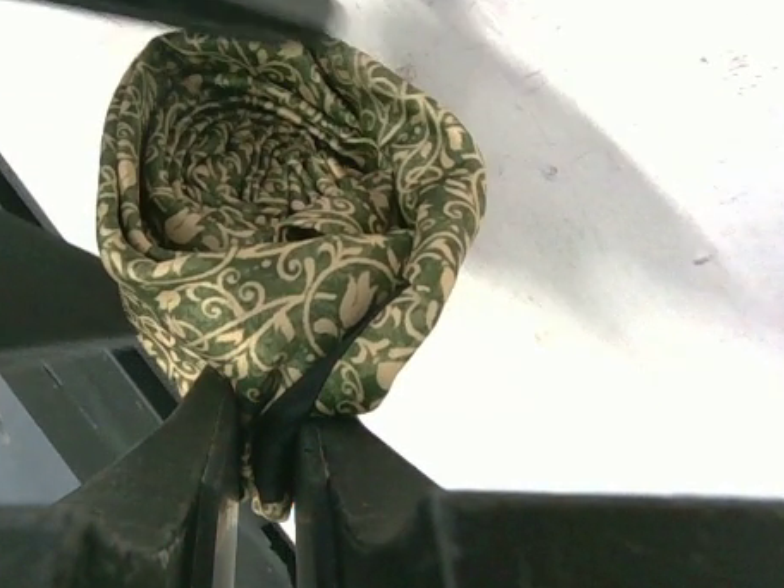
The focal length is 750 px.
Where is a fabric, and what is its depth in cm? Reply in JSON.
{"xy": [289, 210], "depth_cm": 14.0}
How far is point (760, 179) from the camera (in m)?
0.147
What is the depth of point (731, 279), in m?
0.160
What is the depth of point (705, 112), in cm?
14.9
